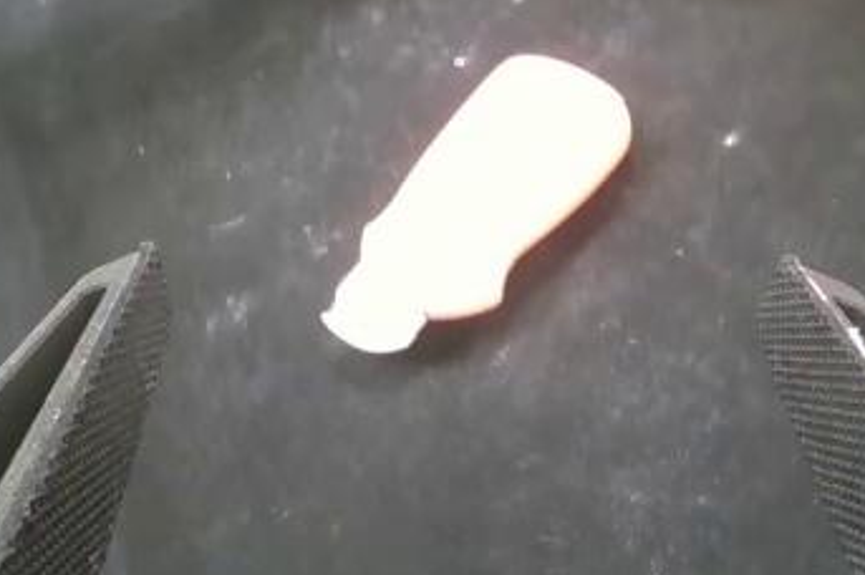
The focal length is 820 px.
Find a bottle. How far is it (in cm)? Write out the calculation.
Location: (528, 147)
Edges: (361, 349), (590, 74)
Size in pixels = √((590 − 361)² + (349 − 74)²) = 358 px
True size ≈ 11.9 cm
Distance = focal length × true size ÷ size in pixels = 820 × 11.9 ÷ 358 = 27.3 cm
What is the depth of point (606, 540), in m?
0.220
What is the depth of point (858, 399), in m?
0.101
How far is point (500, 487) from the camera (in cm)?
23.7
